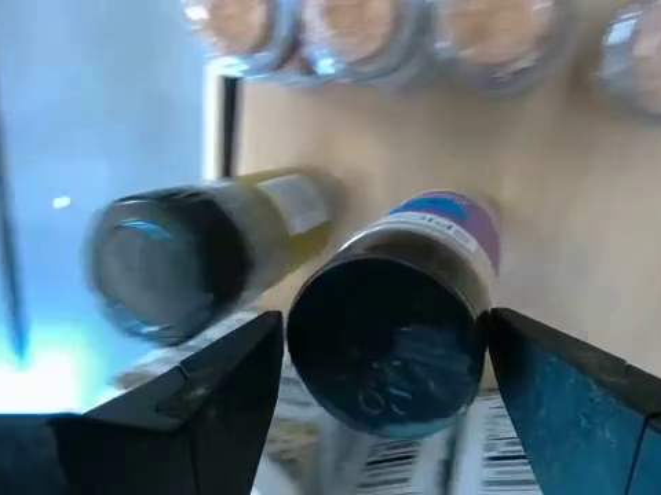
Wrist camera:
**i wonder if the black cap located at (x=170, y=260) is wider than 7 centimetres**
no

